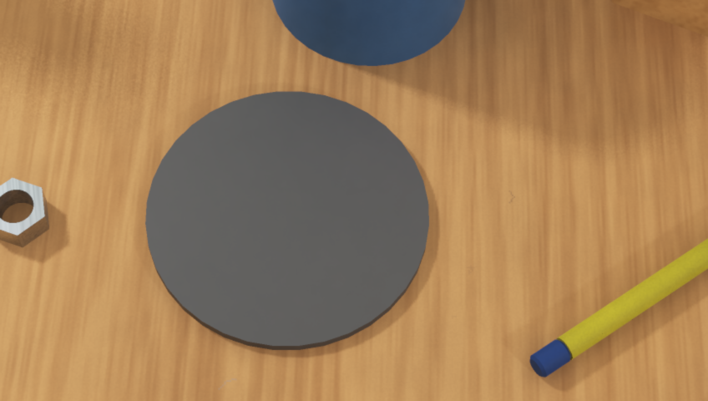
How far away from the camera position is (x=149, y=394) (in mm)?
466

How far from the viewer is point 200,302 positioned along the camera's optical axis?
47.7cm

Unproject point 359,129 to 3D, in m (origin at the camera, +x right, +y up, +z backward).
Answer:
(0.002, 0.025, -0.508)

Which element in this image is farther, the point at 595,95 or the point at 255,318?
the point at 595,95

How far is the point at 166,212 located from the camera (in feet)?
1.61

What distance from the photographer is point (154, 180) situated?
1.631 feet

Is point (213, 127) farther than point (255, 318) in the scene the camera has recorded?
Yes

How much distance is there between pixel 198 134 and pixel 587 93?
0.14 metres

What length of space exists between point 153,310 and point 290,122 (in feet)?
0.28

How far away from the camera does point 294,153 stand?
1.651 feet

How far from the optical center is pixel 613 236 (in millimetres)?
496

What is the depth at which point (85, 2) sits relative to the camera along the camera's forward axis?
21.03 inches

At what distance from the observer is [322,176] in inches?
19.66

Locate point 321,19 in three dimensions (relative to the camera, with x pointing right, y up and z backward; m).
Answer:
(-0.012, 0.064, -0.506)

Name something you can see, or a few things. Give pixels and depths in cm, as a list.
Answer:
- coaster (287, 220): 49.1 cm

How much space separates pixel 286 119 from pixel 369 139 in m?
0.03

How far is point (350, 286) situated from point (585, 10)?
146mm
